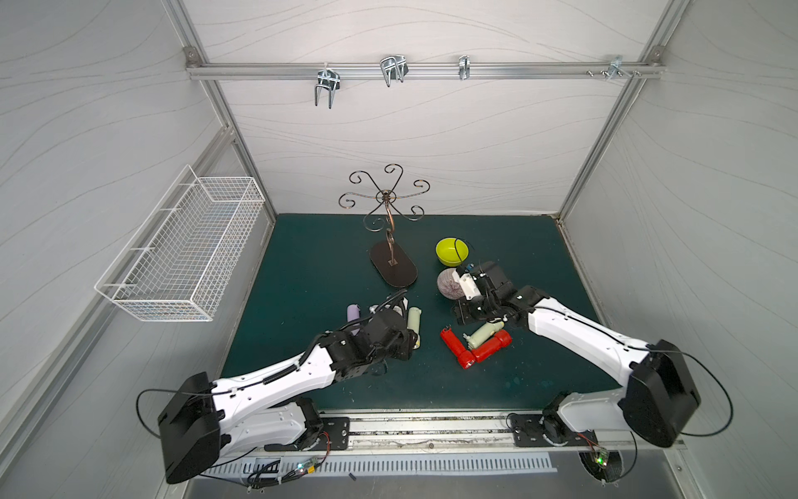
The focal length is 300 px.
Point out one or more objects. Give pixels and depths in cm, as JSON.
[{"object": "lime green bowl", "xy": [448, 250], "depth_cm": 109.7}, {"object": "small metal hook", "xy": [464, 70], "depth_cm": 79.3}, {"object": "metal hook", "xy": [615, 66], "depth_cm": 77.9}, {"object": "white wire basket", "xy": [178, 264], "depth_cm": 69.7}, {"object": "copper wire jewelry stand", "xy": [385, 195], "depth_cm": 84.2}, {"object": "aluminium base rail", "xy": [524, 430], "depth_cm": 74.9}]
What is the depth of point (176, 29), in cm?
74.1
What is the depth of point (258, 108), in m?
0.926
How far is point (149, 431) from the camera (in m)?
0.459
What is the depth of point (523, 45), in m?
0.791
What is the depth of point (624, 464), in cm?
71.1
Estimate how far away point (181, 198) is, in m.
0.724
